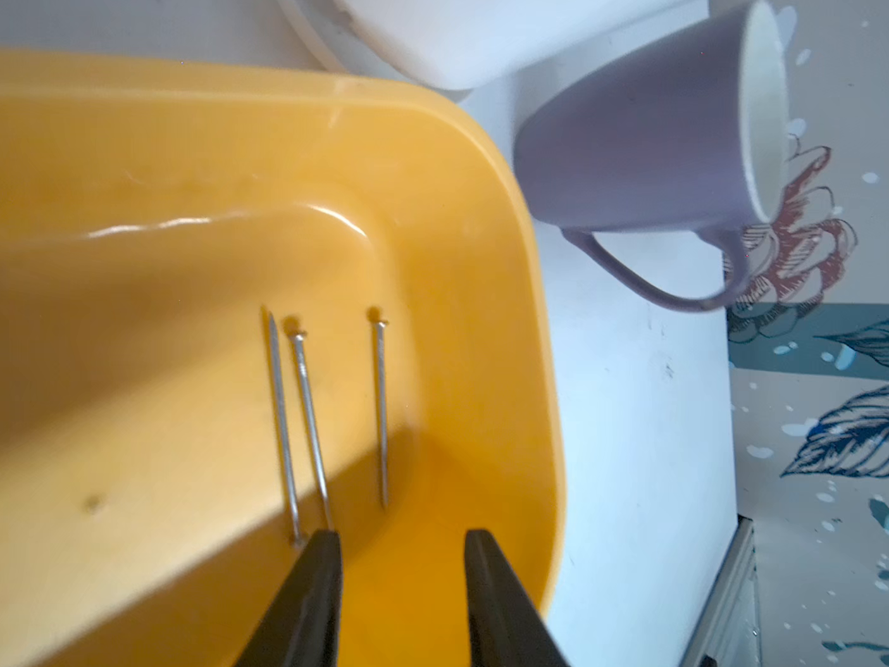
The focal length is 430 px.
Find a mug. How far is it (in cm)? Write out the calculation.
Location: (652, 147)
Edge pixels: (628, 54), (728, 303)
Size in pixels = √((728 − 628)² + (303 − 54)²) = 268 px
True size ≈ 11.2 cm
Distance = focal length × true size / size in pixels = 430 × 11.2 / 268 = 18.0 cm
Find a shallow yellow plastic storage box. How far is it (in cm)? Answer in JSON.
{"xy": [66, 216], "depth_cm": 10.3}
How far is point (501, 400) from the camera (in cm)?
15.1
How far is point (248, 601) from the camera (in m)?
0.140
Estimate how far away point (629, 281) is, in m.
0.221
